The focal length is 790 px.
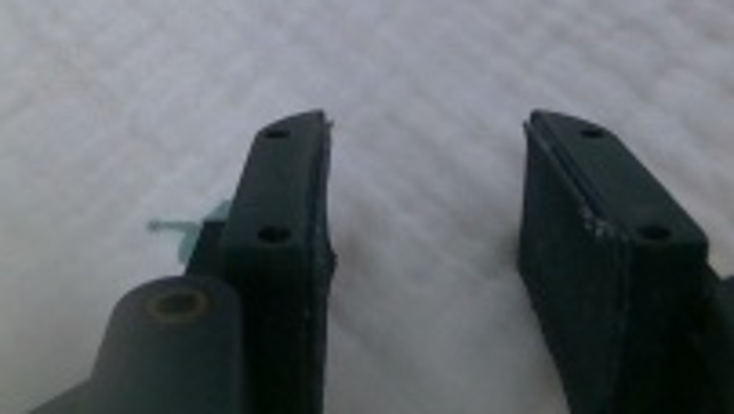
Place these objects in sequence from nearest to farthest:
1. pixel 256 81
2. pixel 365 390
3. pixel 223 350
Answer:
pixel 223 350, pixel 365 390, pixel 256 81

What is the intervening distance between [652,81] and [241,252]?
7.8 centimetres

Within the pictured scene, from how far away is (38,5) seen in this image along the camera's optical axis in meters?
0.15

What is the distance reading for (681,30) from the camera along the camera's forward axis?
0.12m

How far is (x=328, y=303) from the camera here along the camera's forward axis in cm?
11.8

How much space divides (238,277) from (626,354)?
0.120 ft

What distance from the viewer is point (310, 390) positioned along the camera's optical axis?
78 millimetres

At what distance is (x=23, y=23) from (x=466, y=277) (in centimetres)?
9.9

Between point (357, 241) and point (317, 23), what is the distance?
0.04 metres

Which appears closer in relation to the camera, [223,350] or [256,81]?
[223,350]

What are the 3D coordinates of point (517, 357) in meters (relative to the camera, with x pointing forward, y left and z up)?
(0.110, -0.021, -0.020)

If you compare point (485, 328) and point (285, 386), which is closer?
point (285, 386)

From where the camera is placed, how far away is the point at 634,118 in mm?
121

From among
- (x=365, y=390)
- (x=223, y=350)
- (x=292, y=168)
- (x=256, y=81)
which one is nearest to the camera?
(x=223, y=350)

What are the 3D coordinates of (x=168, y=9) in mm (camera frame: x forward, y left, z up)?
(144, 37, 37)

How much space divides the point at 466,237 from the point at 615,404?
4.5cm

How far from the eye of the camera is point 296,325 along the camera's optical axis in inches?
2.97

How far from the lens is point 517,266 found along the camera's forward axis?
0.12 metres

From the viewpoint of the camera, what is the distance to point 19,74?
144mm

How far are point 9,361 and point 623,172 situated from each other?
3.63 inches

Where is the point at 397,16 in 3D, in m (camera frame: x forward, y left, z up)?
(0.135, -0.005, 0.033)

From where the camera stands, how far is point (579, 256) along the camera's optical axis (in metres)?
0.08

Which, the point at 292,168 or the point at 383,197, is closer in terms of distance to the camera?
the point at 292,168
